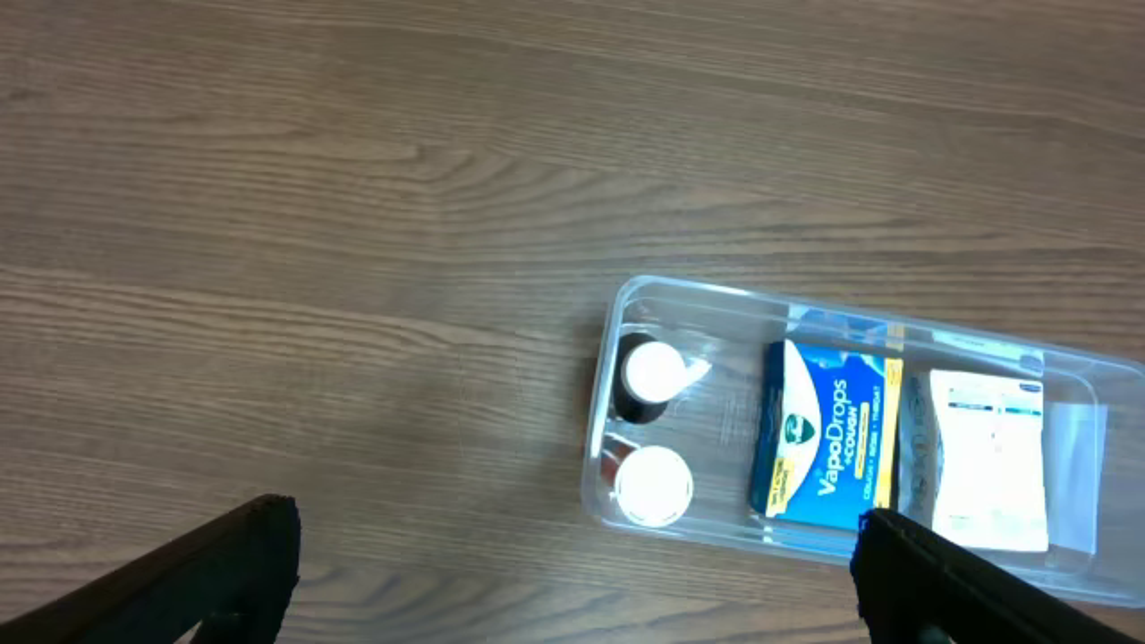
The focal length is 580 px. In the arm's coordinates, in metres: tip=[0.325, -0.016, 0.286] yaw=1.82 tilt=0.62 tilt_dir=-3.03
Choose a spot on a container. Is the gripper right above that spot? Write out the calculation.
Container: pixel (705, 439)
Spot straight below the gripper: (524, 444)
Error right in the picture ≈ 0.122 m
Error up in the picture ≈ 0.005 m
Picture right, in the arm's axes = (cos(yaw), sin(yaw)) = (cos(1.82), sin(1.82)) = (-0.247, 0.969)
Picture up, in the arm's axes = (-sin(yaw), cos(yaw)) = (-0.969, -0.247)
Move = error right × picture right + error up × picture up = 0.122 × (-0.247, 0.969) + 0.005 × (-0.969, -0.247) = (-0.035, 0.117) m
Target = tip + move = (0.325, -0.016) + (-0.035, 0.117) = (0.290, 0.101) m
Distance to move = √((-0.035)² + 0.117²) = 0.122 m
Lined up (within 0.02 m)? 0.122 ≥ 0.02, so no
